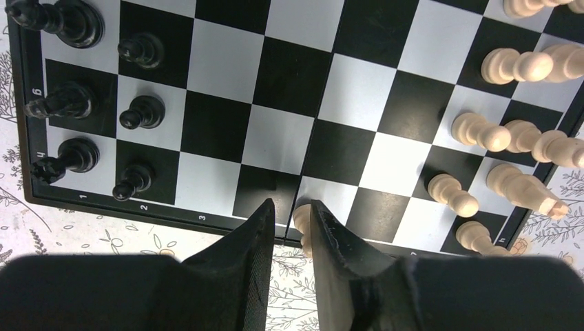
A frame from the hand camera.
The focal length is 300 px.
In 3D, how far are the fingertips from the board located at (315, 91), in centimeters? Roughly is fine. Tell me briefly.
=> The straight-line distance between the gripper tips and the board located at (315, 91) is 6cm.
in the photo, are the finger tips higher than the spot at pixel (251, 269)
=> Yes.
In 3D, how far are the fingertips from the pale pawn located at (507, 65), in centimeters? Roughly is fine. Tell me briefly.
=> The straight-line distance between the gripper tips and the pale pawn located at (507, 65) is 12cm.
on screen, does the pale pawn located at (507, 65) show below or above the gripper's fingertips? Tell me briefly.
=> The pale pawn located at (507, 65) appears above the gripper's fingertips in the picture.
